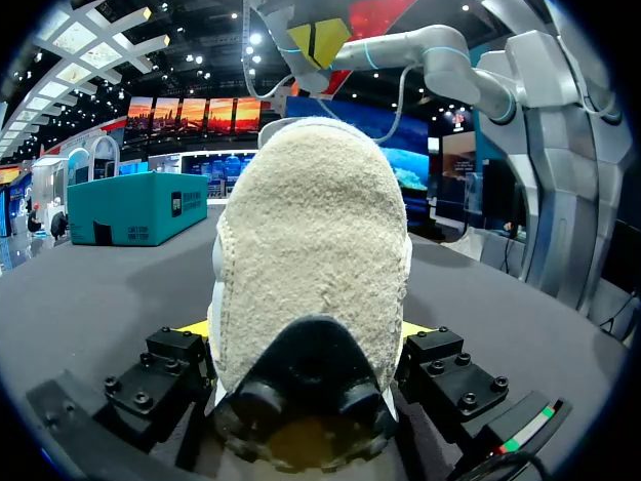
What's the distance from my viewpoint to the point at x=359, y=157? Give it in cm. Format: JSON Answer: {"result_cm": 6.6}
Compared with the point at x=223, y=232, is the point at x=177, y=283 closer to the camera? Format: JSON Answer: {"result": false}
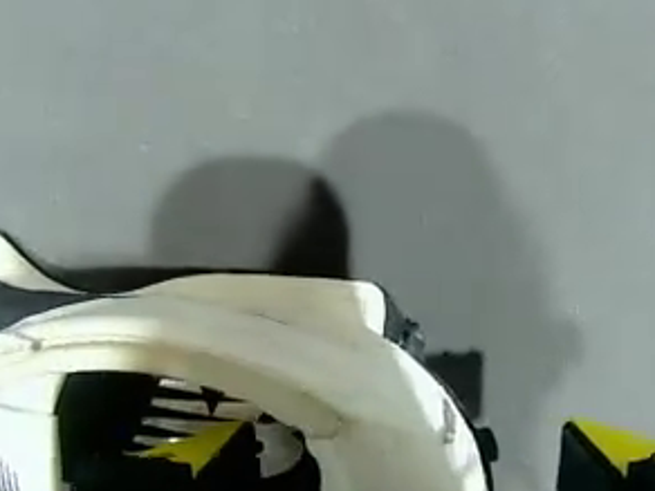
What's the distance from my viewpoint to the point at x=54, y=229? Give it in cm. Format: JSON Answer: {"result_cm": 16.5}
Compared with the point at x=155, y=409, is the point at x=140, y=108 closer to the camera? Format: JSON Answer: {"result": false}
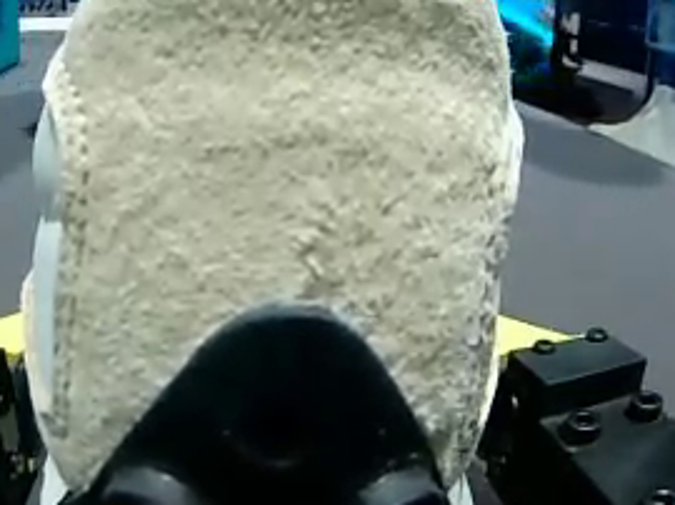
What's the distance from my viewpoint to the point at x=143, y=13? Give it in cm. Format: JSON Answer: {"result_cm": 5.9}
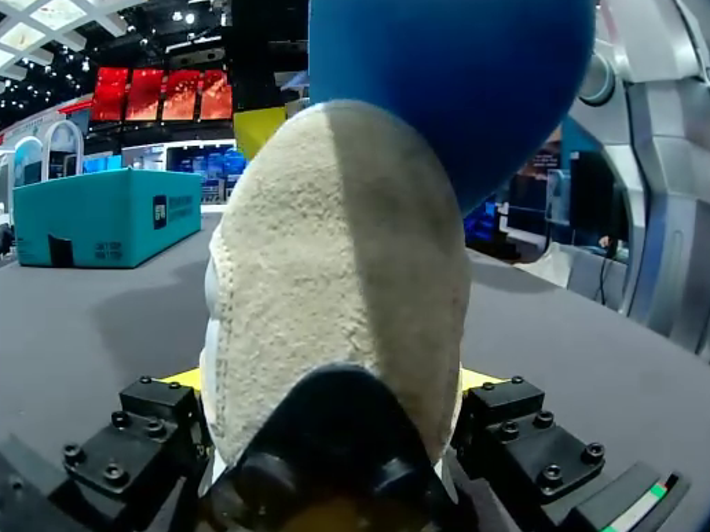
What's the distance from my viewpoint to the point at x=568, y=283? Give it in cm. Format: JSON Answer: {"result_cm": 99.2}
